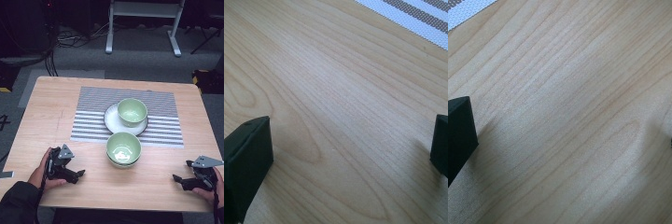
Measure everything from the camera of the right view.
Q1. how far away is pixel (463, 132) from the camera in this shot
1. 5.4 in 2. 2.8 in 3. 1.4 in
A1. 2.

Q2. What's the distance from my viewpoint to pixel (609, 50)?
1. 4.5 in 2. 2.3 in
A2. 1.

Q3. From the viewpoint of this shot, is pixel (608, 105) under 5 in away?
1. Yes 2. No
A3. 1.

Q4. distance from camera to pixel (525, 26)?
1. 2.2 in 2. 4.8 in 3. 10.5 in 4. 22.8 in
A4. 2.

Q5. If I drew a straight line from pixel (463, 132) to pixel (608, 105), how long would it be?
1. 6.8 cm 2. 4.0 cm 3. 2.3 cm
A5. 1.

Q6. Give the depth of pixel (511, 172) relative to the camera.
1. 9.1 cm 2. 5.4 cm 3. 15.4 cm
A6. 1.

